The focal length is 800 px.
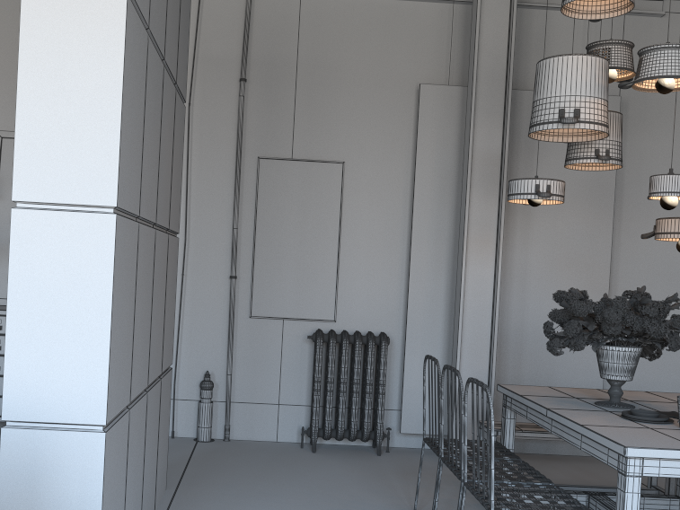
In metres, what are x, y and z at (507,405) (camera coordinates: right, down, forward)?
(1.00, 0.91, 4.82)

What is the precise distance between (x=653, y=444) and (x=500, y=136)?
3328 mm

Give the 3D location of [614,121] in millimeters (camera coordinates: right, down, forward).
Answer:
(1549, -750, 4632)

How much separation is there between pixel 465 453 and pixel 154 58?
7.66ft

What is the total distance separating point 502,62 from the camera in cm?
616

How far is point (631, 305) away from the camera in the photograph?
437 cm

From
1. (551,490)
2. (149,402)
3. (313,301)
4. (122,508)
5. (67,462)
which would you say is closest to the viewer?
(67,462)

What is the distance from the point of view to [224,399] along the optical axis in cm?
653

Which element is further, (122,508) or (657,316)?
(657,316)

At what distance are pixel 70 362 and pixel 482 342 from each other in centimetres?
382

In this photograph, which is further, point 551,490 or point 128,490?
point 551,490

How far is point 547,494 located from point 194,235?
151 inches

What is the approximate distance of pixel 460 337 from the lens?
602cm

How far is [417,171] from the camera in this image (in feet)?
21.5

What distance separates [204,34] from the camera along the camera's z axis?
21.6ft

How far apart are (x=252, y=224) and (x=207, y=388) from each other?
1.40 meters

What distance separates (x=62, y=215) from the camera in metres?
2.92

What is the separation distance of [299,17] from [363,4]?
1.77 feet

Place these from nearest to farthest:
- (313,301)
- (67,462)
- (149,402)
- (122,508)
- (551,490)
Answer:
(67,462) → (122,508) → (551,490) → (149,402) → (313,301)

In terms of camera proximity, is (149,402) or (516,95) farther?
(516,95)

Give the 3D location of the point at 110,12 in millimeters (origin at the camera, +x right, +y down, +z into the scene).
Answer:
(-851, -901, 2956)

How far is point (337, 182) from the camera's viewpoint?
21.8ft

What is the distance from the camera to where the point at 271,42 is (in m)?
6.64
